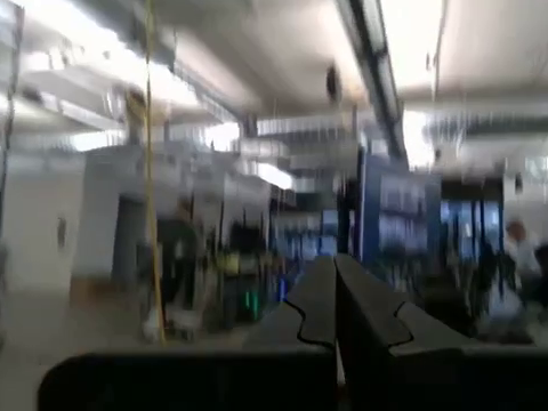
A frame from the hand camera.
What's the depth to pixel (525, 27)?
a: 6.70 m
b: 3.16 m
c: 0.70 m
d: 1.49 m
b
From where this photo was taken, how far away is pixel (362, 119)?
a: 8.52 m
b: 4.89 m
b
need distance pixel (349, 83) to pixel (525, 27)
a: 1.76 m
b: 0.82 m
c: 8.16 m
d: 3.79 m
a
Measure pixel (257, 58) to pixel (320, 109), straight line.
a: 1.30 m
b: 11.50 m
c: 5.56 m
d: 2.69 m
a
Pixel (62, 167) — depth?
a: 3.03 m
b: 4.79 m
b
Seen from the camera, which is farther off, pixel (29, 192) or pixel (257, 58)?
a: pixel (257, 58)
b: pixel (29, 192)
b
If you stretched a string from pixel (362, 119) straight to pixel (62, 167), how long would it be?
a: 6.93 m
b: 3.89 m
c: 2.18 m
b
